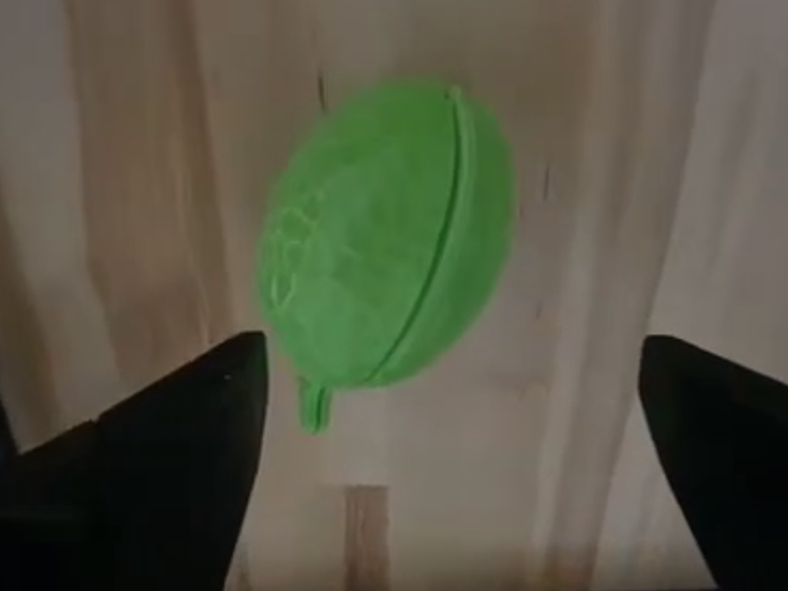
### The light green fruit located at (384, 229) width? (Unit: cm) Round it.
6 centimeters

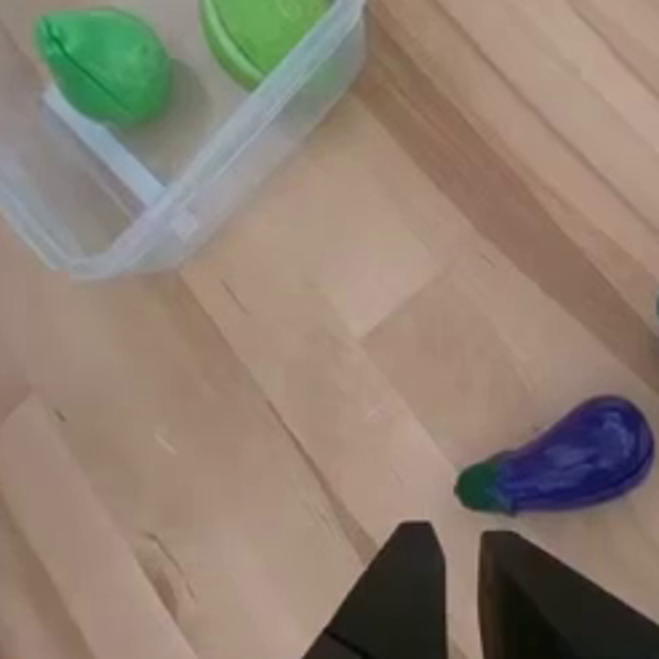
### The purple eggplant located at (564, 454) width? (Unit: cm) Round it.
3 centimeters

